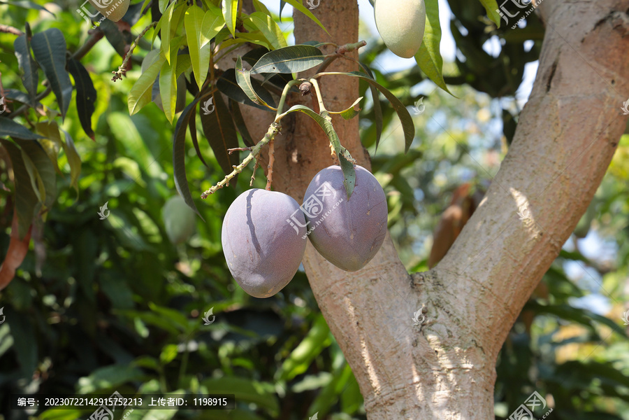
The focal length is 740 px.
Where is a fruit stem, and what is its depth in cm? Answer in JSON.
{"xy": [247, 159], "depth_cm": 60.9}
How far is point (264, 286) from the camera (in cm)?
66.6
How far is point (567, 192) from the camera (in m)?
0.877
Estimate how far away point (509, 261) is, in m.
0.858
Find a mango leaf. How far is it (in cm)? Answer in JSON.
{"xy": [182, 153], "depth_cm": 82.4}
